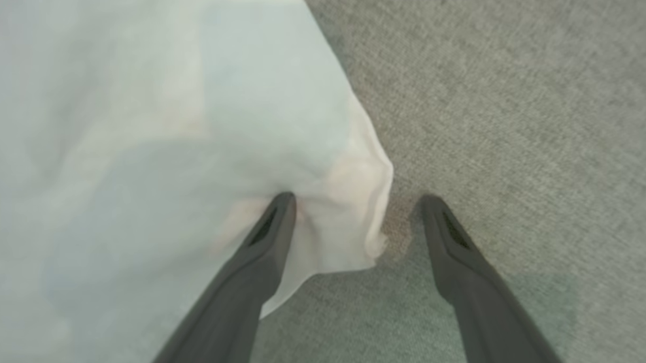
Check: the worktop near (582, 71) nearer than 20 cm to camera? Reply YES or NO.
Answer: YES
Check: the spot at (628, 190) nearer than 19 cm to camera? Reply YES or NO.
Answer: YES
Check: the spot at (473, 59) nearer than 20 cm to camera? Reply YES or NO.
Answer: YES
Check: the spot at (478, 9) nearer than 20 cm to camera? Reply YES or NO.
Answer: YES
Check: the spot at (305, 333) nearer than 3.7 cm to camera? Reply YES or NO.
Answer: NO
